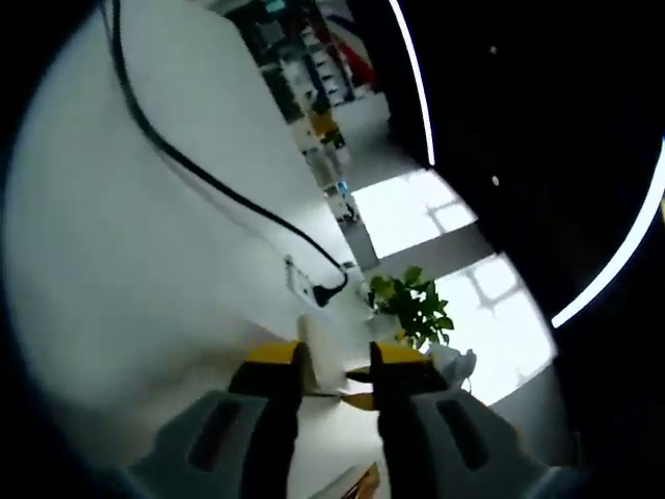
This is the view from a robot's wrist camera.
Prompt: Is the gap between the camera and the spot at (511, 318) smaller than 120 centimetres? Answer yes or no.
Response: no

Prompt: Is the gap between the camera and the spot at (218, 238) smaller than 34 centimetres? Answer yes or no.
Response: yes

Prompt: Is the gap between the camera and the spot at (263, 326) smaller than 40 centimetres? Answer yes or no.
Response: yes

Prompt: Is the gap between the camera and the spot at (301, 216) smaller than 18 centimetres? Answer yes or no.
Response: no

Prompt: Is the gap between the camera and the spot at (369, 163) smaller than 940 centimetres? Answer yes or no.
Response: yes

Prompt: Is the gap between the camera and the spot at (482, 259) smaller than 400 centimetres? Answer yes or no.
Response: yes

